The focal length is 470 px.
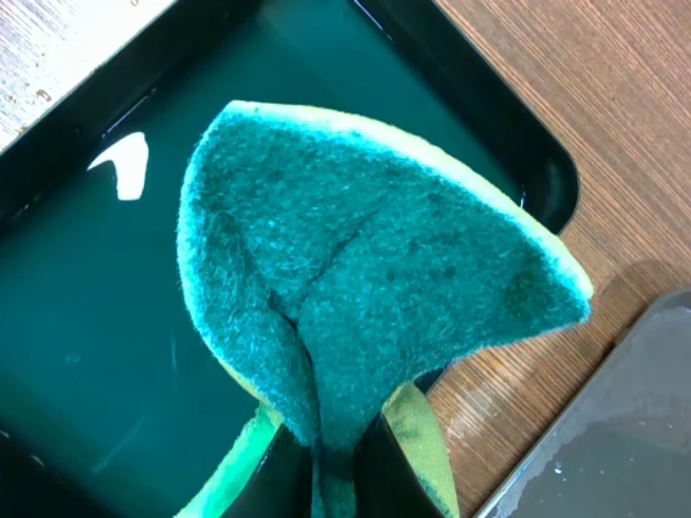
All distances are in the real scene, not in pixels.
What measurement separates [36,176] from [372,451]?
19.0 centimetres

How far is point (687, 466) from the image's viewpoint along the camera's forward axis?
0.279 meters

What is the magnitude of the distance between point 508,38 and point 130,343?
10.12 inches

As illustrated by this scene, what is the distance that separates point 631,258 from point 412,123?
0.155 meters

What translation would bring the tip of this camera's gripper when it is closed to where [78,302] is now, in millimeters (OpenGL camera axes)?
(-118, 14, -112)

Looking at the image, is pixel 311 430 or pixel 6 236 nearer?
pixel 311 430

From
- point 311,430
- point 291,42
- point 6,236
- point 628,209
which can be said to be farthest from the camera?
point 628,209

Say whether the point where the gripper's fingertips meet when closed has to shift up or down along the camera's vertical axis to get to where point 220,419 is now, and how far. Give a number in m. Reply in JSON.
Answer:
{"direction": "down", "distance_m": 0.042}

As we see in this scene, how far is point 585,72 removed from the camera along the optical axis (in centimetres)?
27.5

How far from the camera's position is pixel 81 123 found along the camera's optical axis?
0.621 feet

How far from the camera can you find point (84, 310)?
0.208 meters

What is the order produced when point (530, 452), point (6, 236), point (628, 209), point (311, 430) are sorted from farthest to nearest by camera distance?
point (628, 209) → point (530, 452) → point (6, 236) → point (311, 430)

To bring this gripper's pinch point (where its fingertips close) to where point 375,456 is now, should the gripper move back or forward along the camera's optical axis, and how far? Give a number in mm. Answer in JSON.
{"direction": "back", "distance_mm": 25}

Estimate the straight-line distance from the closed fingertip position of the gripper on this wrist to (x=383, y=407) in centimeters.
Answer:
1.7

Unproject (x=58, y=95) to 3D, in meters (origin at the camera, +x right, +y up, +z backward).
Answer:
(-0.131, 0.074, -0.209)

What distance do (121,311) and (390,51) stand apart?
185 millimetres

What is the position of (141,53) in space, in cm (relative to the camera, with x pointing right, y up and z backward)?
(-8.3, 8.4, -18.8)

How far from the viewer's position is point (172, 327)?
0.216 meters

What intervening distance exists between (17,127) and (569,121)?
0.934 feet

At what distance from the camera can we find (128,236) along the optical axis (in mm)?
213

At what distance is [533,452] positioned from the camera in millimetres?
255

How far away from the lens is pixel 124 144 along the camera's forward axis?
0.213m

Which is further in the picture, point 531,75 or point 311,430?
point 531,75

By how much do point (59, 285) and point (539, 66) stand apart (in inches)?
10.84

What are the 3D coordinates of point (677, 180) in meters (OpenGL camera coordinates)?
(0.203, 0.048, -0.288)

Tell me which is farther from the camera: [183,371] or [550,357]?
[550,357]

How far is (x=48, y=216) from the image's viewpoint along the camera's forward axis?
205 mm
